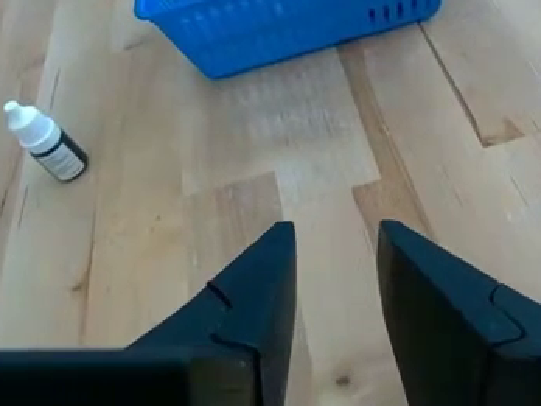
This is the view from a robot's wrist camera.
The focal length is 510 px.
depth at the white-capped bottle at <50, 147> - 23.5 centimetres
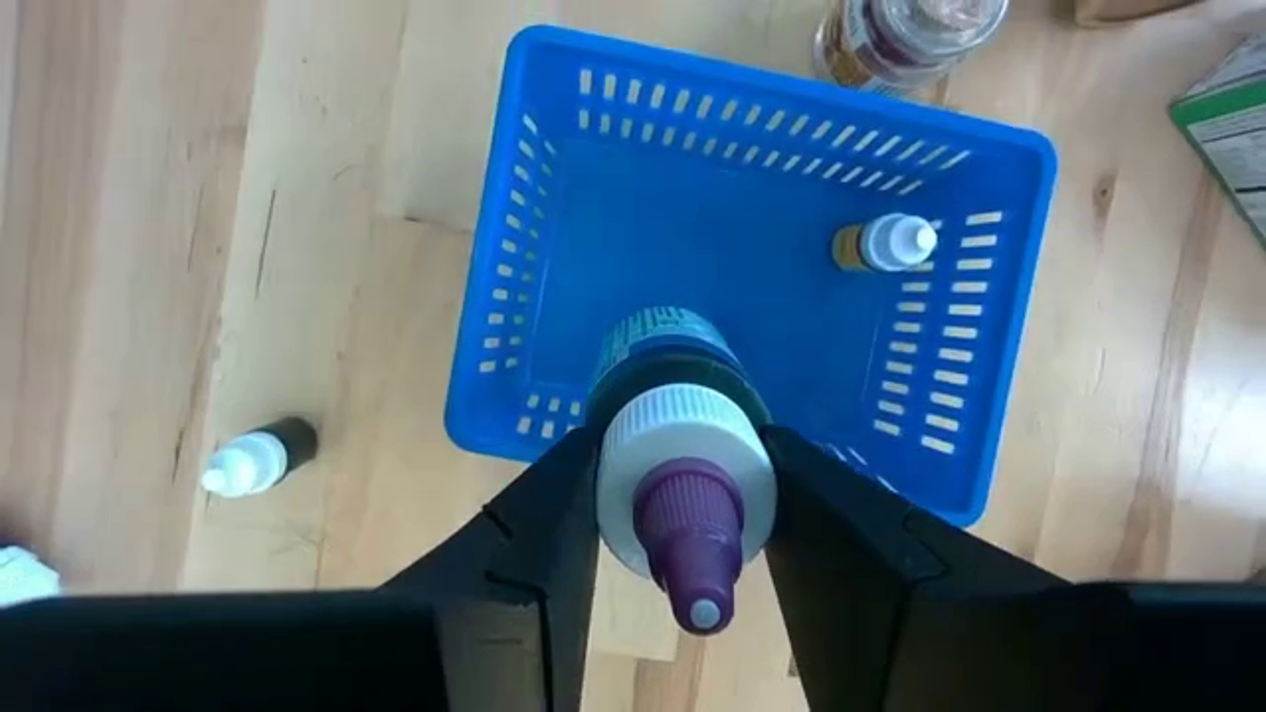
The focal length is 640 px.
depth at the purple cap - 8.4 centimetres
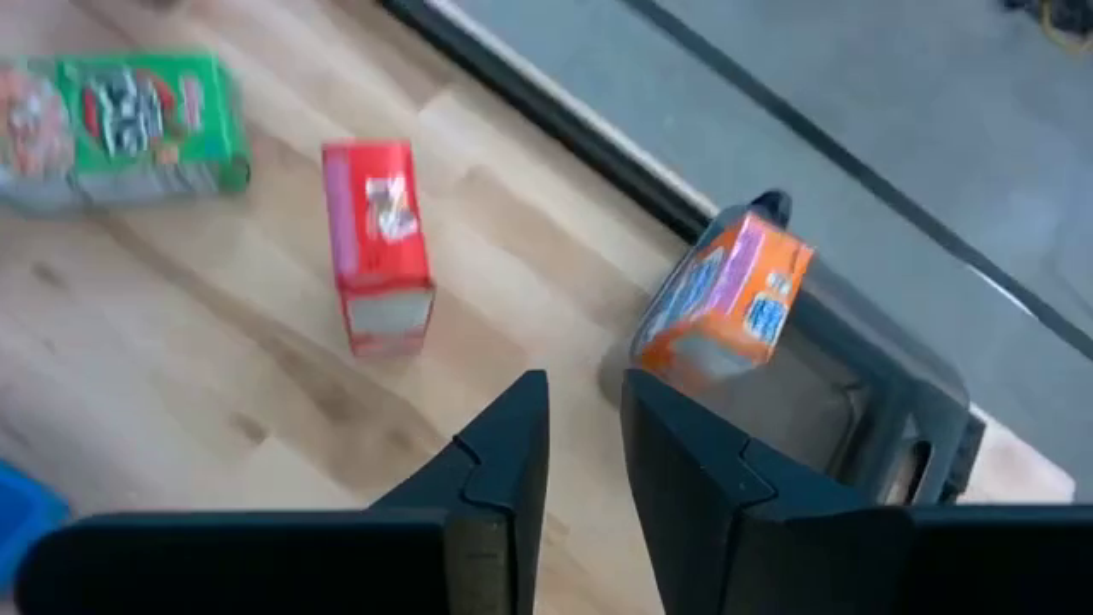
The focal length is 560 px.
depth at the orange carton at <714, 318> - 25.9 centimetres
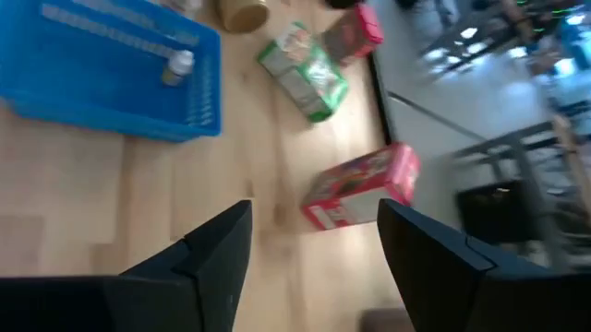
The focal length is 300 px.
depth at the red carton at <374, 178> - 30.5 centimetres
